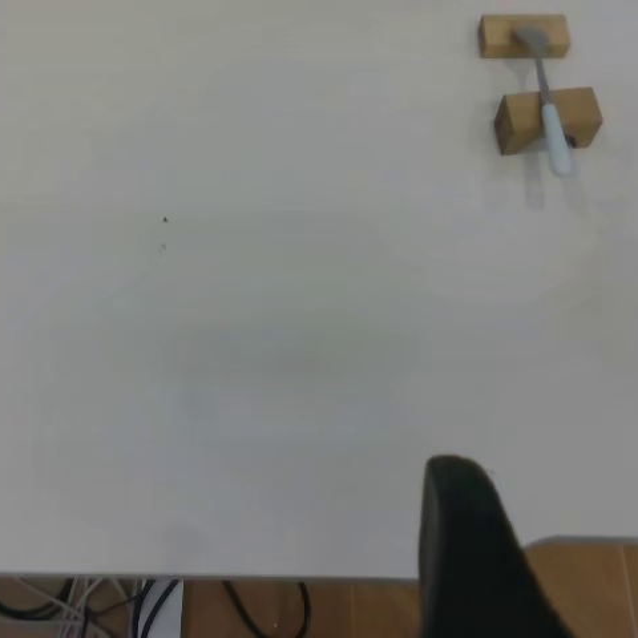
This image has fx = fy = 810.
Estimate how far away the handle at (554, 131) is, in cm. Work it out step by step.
Real size ≈ 5.2 cm
Opposite edges: (548, 102), (563, 175)
Size in pixels = √((563 - 548)² + (175 - 102)²) = 75 px
Depth = focal length × real size / size in pixels = 810 × 5.2 / 75 = 56.2 cm
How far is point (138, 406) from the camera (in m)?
0.500
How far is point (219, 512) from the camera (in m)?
0.472
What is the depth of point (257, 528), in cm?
46.7
